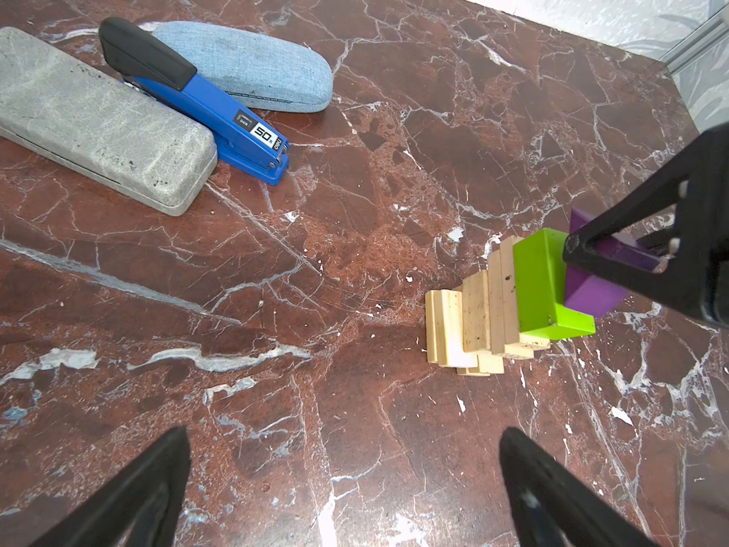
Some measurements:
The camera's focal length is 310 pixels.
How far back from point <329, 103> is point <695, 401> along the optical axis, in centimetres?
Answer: 6.9 centimetres
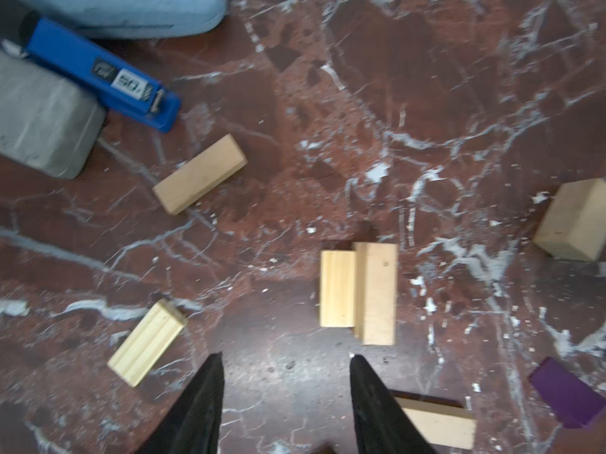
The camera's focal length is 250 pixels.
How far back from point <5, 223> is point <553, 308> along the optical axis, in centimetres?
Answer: 5.2 centimetres
